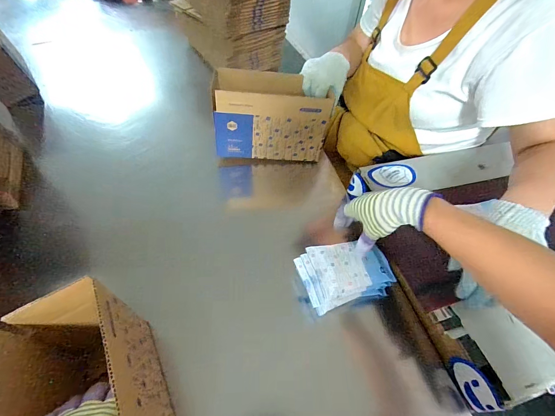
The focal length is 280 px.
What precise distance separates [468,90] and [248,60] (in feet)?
2.100

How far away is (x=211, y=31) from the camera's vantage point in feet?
2.870

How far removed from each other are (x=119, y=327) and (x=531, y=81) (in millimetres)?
676

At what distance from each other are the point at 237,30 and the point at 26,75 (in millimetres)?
599

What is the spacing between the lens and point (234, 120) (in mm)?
600

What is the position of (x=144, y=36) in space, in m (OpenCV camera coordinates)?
(-0.828, -1.067, 1.755)

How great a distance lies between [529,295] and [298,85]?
1.745ft

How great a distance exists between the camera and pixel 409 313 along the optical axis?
1.620 feet

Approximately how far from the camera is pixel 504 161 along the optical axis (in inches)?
23.90

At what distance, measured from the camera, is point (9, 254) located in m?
0.548

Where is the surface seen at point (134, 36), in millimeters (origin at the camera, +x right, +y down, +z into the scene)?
(-887, -1070, 1761)

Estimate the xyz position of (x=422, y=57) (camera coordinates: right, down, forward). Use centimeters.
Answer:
(28.7, -29.7, 55.8)

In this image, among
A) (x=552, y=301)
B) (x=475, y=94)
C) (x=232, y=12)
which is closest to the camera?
(x=552, y=301)

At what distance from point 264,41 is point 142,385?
0.910 metres

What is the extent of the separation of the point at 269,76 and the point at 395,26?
287 millimetres

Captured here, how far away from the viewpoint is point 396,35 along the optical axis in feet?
1.971

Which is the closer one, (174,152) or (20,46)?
(174,152)

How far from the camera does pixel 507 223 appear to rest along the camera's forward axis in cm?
37.4

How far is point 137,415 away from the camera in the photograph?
267 mm

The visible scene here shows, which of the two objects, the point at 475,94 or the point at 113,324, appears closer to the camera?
the point at 113,324

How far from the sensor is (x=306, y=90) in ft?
2.023

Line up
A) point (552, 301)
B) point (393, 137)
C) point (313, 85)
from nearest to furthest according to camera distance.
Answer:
point (552, 301)
point (313, 85)
point (393, 137)

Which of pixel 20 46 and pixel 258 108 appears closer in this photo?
pixel 258 108
